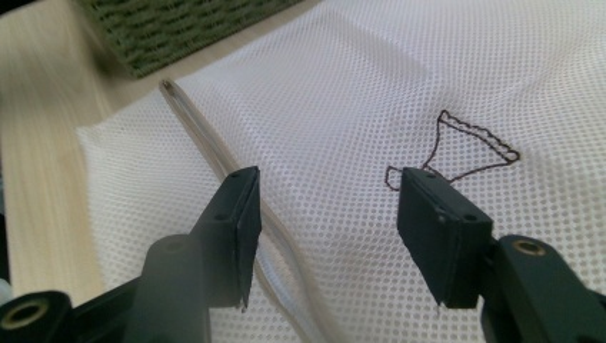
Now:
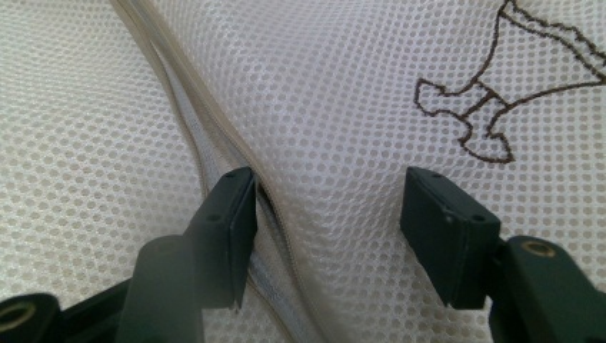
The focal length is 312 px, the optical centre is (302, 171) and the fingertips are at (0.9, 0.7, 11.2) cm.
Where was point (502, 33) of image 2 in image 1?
[442, 133]
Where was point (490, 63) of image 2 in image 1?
[435, 153]
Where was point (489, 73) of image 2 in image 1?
[434, 160]
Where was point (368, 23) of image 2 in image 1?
[351, 132]
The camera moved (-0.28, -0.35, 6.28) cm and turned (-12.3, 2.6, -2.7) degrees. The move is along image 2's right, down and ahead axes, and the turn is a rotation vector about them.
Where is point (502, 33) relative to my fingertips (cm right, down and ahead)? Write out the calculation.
Match in image 1: (442, 133)
Lens distortion: small
Corrected for the turn = (442, 133) rotated by (12.3, -2.6, 2.7) degrees = (435, 70)
Parallax in x = 435 - 502 = -67 px
Pixels from centre = 435 - 302 = 133 px
Depth = (focal length × move right - pixels from centre × move ahead) / parallax = (312 × (-0.28) - 133 × 6.28) / (-67) = (-87.36 - 835.24) / (-67) = -922.6 / (-67) = 13.8 cm
Right of the camera ≈ 9.0 cm
Down from the camera ≈ -6.2 cm
From the fingertips = (right, down, depth) - fingertips = (9.0, -6.2, 13.8) - (0.9, 0.7, 11.2) = (8.1, -6.9, 2.6) cm
Between the fingers? no
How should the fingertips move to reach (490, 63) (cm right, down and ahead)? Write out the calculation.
Match in image 1: (435, 153)
Lens distortion: small
Corrected for the turn = (435, 153) rotated by (12.3, -2.6, 2.7) degrees = (425, 91)
Parallax in x = 425 - 490 = -65 px
Pixels from centre = 425 - 302 = 123 px
Depth = (focal length × move right - pixels from centre × move ahead) / parallax = (312 × (-0.28) - 123 × 6.28) / (-65) = (-87.36 - 772.44) / (-65) = -859.8 / (-65) = 13.2 cm
Right of the camera = (x - centre x) × depth / focal length = (490 - 302) × 13.2 / 312 = 8.0 cm
Down from the camera = (y - centre y) × depth / focal length = (63 - 171) × 13.2 / 312 = -4.6 cm
From the fingertips = (right, down, depth) - fingertips = (8.0, -4.6, 13.2) - (0.9, 0.7, 11.2) = (7.1, -5.3, 2.0) cm
Between the fingers? no
